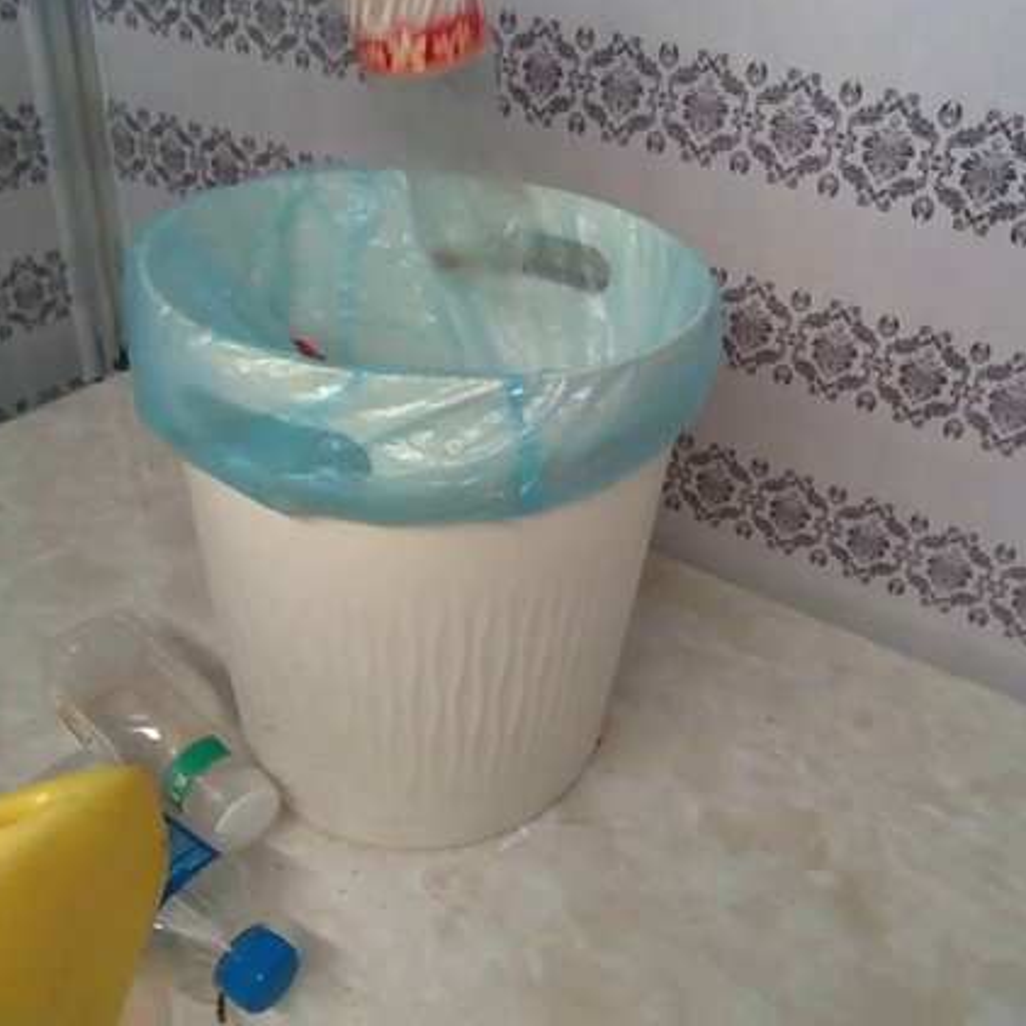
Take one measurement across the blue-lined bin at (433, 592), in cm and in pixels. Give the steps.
Physical size: about 32.7 cm
Edge pixels: (423, 251), (423, 844)
Size in pixels = 844 - 251 = 593 px
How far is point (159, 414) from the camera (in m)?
0.382
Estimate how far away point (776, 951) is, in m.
0.490
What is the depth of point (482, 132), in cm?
46.4
